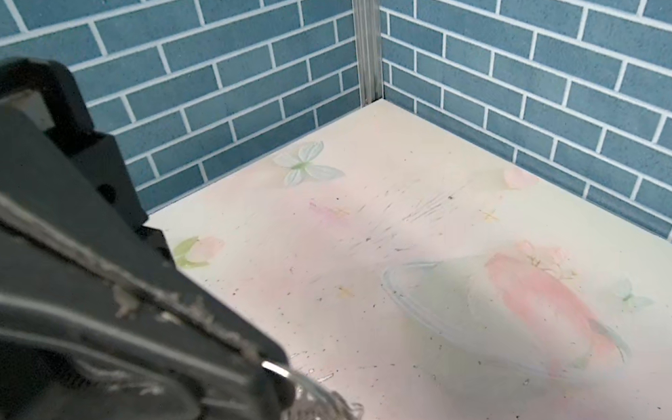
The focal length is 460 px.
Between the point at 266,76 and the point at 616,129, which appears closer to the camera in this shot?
the point at 616,129

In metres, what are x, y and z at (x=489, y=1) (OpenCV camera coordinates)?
(0.214, -0.264, 0.628)

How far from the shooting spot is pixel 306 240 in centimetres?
59.0

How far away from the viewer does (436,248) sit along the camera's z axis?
0.55 metres

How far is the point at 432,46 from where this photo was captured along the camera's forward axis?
74.5 centimetres

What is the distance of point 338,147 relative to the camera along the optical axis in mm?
744

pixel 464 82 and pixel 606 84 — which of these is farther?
pixel 464 82

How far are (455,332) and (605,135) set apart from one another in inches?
12.96

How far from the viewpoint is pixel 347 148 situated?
0.74 meters

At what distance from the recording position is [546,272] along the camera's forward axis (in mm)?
501

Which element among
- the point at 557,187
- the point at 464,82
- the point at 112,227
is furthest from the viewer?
the point at 464,82

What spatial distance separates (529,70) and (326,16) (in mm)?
345

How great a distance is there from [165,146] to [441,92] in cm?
43.0

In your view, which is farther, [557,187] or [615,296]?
[557,187]

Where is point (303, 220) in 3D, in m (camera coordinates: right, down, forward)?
(-0.037, 0.016, 0.621)

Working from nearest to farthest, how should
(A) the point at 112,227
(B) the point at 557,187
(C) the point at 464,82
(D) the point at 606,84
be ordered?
(A) the point at 112,227, (D) the point at 606,84, (B) the point at 557,187, (C) the point at 464,82

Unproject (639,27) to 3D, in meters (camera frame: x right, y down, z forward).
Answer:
(0.339, -0.190, 0.481)

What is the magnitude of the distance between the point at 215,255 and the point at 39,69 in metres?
0.48

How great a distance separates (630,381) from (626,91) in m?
0.32

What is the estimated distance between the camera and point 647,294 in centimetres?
45.9

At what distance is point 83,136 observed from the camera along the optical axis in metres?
0.13

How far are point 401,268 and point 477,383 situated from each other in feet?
0.53

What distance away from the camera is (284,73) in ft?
2.56
